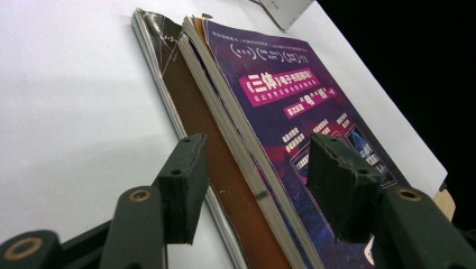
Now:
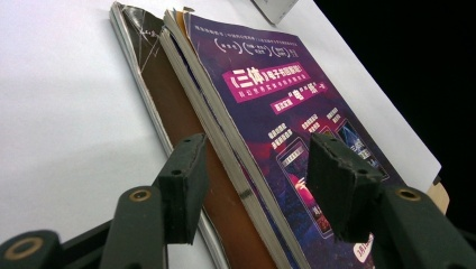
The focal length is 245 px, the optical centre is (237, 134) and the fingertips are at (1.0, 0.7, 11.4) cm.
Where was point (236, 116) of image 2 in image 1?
[252, 119]
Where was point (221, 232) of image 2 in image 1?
[240, 232]
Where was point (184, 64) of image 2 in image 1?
[202, 68]
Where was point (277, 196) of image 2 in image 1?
[292, 198]
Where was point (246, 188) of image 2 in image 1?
[262, 190]
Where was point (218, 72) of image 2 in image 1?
[234, 77]
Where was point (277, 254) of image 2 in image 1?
[292, 255]
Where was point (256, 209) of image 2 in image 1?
[272, 210]
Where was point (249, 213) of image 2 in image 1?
[265, 214]
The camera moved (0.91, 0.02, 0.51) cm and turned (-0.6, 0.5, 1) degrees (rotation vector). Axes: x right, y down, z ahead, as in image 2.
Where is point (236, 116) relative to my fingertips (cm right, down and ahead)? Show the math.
Match in image 1: (252, 119)
Lens distortion: small
Without the rotation = (252, 119) rotated by (0.6, -0.5, -1) degrees = (250, 116)
Parallax in x = 250 - 236 = 14 px
Pixels from centre = 250 - 237 = 13 px
Depth = (focal length * move right - pixels from centre * move ahead) / parallax = (245 * 0.91 - 13 * 0.51) / 14 = (222.95 - 6.63) / 14 = 216.32 / 14 = 15.5 cm
Right of the camera = (x - centre x) * depth / focal length = (236 - 237) * 15.5 / 245 = -0.1 cm
Down from the camera = (y - centre y) * depth / focal length = (116 - 134) * 15.5 / 245 = -1.1 cm
From the fingertips = (right, down, depth) - fingertips = (-0.1, -1.1, 15.5) - (1.0, 0.7, 11.4) = (-1.1, -1.8, 4.1) cm
Between the fingers? no
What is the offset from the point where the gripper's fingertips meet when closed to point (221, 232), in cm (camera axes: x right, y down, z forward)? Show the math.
Match in image 1: (240, 232)
Lens distortion: small
Without the rotation = (240, 232) rotated by (0.6, -0.5, -1) degrees = (240, 229)
Parallax in x = 240 - 221 = 19 px
Pixels from centre = 240 - 237 = 3 px
Depth = (focal length * move right - pixels from centre * move ahead) / parallax = (245 * 0.91 - 3 * 0.51) / 19 = (222.95 - 1.53) / 19 = 221.42 / 19 = 11.7 cm
Right of the camera = (x - centre x) * depth / focal length = (221 - 237) * 11.7 / 245 = -0.8 cm
Down from the camera = (y - centre y) * depth / focal length = (232 - 134) * 11.7 / 245 = 4.7 cm
From the fingertips = (right, down, depth) - fingertips = (-0.8, 4.7, 11.7) - (1.0, 0.7, 11.4) = (-1.8, 4.0, 0.3) cm
Between the fingers? no
